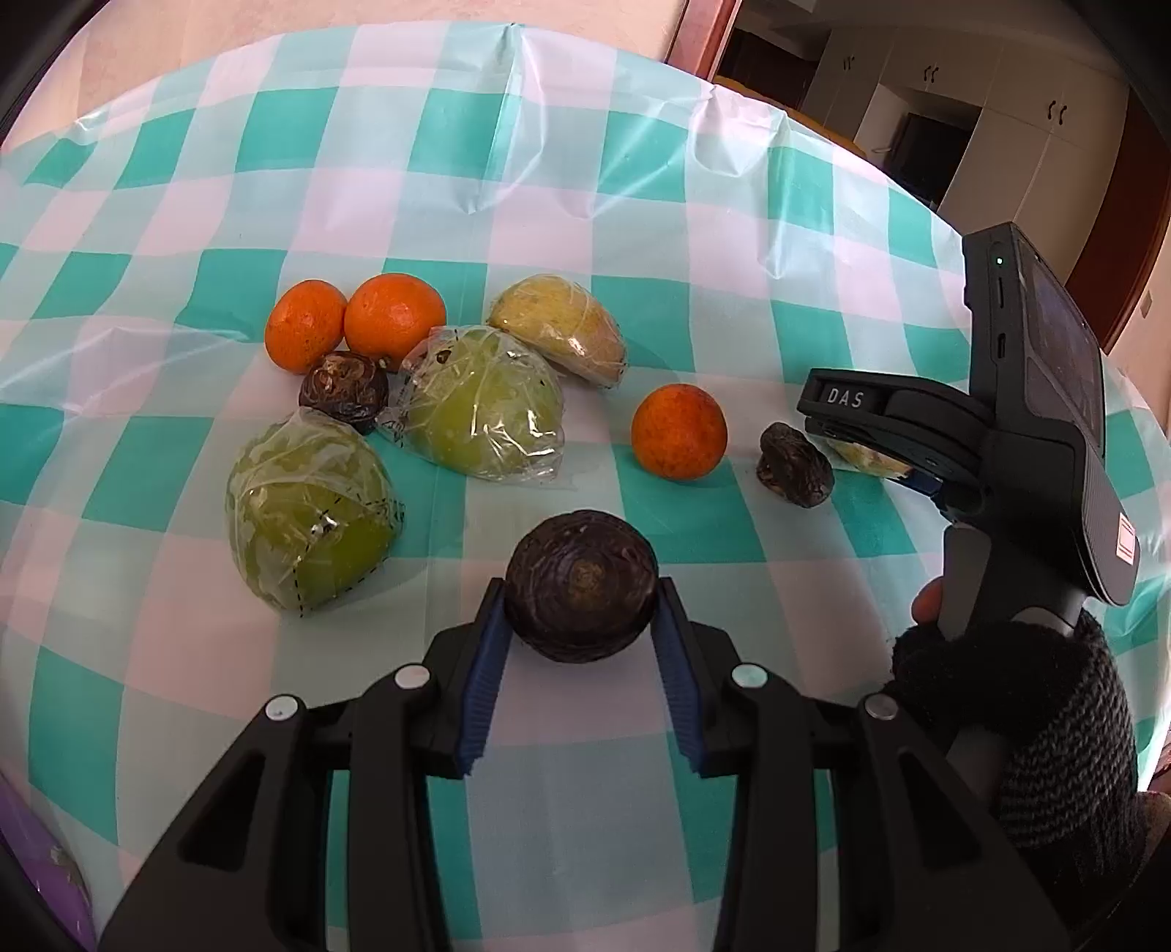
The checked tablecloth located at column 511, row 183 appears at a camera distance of 21.5 centimetres.
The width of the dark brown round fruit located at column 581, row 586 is 3.8 centimetres.
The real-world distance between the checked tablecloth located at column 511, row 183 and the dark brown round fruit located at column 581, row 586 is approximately 22.7 centimetres.
